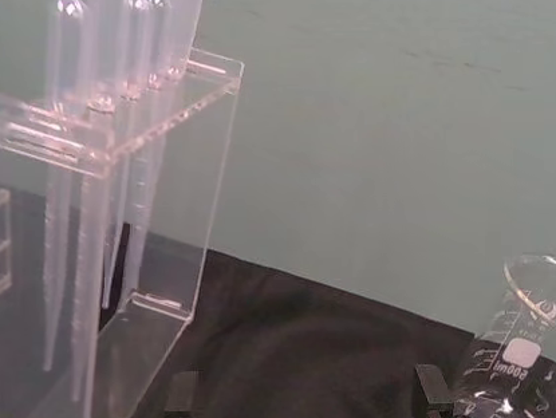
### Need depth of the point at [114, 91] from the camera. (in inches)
Its depth is about 7.7 inches.

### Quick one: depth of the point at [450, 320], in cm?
It's roughly 87.2 centimetres from the lens.

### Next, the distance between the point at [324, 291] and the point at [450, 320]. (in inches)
approx 20.2 inches

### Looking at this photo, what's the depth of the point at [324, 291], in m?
I'd estimate 0.440 metres.

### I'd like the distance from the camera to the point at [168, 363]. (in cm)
The point at [168, 363] sits about 33.7 centimetres away.

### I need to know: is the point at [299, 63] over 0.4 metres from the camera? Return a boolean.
true

